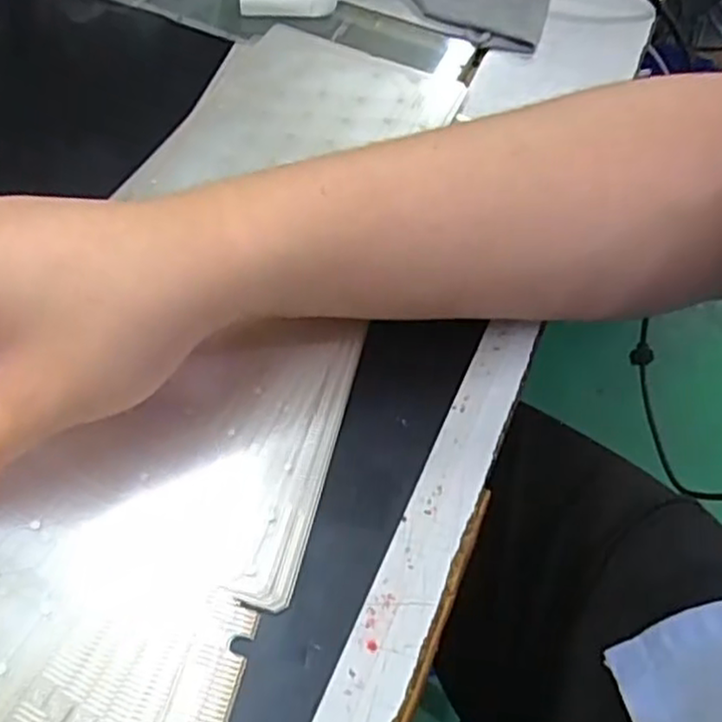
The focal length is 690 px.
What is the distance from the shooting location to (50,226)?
189 mm

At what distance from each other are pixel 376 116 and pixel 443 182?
0.136 meters

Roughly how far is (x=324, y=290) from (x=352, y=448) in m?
0.060

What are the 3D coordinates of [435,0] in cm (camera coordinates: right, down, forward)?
(4.4, -21.6, 41.4)

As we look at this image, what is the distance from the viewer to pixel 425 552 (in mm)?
232

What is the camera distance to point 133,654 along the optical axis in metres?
0.199

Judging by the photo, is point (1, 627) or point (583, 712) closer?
point (1, 627)

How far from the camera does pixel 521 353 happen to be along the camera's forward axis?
282 mm

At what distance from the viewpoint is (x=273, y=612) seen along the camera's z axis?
214 millimetres

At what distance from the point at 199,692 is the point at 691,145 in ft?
0.796

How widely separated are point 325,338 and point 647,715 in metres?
0.295

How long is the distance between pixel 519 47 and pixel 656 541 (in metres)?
0.318

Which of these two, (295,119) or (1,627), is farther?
(295,119)

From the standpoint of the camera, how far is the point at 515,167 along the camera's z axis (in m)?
0.234

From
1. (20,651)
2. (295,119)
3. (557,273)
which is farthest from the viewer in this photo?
(295,119)

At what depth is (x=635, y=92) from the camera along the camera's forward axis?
273 mm

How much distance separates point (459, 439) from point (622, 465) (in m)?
0.330

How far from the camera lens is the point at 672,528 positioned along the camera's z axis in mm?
471

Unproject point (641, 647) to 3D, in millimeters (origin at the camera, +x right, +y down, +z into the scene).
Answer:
(166, 170, 427)

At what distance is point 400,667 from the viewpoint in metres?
0.212

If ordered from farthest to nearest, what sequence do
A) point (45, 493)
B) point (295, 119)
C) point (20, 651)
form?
point (295, 119) → point (45, 493) → point (20, 651)

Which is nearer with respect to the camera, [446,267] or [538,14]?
[446,267]

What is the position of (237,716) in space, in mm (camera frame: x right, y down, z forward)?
(-36, 102, 200)
